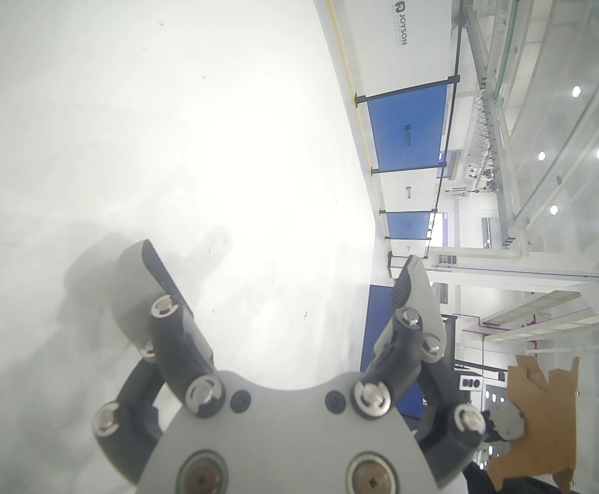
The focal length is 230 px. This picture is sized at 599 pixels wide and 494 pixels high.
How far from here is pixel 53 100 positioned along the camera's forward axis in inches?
3.14

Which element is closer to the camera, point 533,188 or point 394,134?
point 394,134

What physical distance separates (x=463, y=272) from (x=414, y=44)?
5.770 metres

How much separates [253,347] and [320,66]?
1.227 ft

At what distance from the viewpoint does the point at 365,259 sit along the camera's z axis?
0.689 meters

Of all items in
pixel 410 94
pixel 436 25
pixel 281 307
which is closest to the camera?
pixel 281 307

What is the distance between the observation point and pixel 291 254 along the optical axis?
0.862 feet

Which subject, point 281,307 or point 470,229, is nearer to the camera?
point 281,307

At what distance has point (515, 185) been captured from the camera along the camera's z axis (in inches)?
208.16

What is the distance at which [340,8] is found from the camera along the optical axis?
6.858ft

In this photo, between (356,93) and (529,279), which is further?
(529,279)

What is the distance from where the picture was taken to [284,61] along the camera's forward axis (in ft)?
0.744

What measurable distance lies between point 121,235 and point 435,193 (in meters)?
4.908

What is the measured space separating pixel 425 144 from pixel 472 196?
450.7 cm

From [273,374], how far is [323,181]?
0.267 m

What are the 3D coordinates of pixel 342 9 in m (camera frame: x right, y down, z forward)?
(0.516, -2.384, 2.090)

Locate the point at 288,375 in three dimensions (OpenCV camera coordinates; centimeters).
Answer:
(-0.2, 16.0, 27.5)

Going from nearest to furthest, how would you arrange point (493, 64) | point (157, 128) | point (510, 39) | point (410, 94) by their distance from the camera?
1. point (157, 128)
2. point (410, 94)
3. point (510, 39)
4. point (493, 64)

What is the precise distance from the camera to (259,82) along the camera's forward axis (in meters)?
0.193

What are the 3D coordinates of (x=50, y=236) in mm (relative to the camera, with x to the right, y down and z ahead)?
(-96, -4, 84)

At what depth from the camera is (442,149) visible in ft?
10.494

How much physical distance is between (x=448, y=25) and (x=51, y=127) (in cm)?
320.2

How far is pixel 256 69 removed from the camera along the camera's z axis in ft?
0.623
